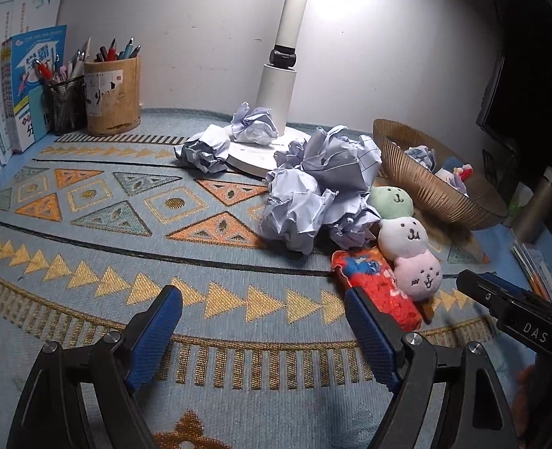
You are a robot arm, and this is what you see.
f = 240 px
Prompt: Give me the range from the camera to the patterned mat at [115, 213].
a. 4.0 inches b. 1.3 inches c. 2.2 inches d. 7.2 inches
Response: d.

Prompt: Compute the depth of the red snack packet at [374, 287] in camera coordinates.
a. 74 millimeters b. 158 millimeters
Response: b.

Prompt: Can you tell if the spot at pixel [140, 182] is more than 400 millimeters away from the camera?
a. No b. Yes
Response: a.

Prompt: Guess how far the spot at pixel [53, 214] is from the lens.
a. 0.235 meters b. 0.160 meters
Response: b.

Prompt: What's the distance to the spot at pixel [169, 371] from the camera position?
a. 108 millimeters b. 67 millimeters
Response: a.

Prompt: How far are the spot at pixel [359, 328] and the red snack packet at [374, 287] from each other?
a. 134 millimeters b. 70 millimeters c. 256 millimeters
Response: b.

